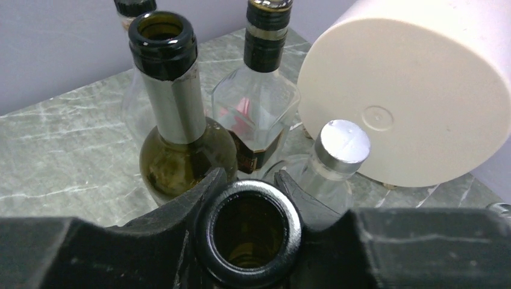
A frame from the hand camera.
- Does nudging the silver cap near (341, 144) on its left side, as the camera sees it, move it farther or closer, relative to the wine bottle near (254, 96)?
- farther
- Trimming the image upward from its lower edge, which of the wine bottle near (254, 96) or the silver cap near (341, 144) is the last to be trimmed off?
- the wine bottle
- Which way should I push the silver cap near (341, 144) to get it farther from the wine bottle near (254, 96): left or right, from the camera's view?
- right
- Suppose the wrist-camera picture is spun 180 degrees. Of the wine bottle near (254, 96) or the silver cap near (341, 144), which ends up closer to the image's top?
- the silver cap
